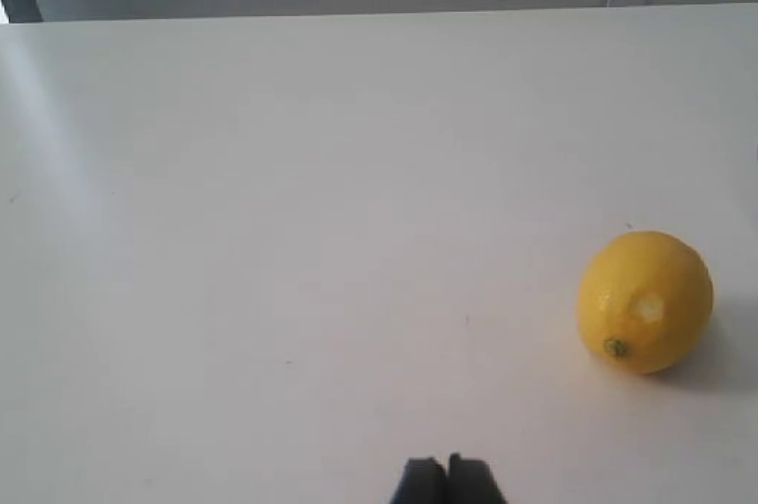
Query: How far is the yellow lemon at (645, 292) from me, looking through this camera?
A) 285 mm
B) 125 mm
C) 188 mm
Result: A)
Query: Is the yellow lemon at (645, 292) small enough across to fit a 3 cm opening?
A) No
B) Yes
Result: A)
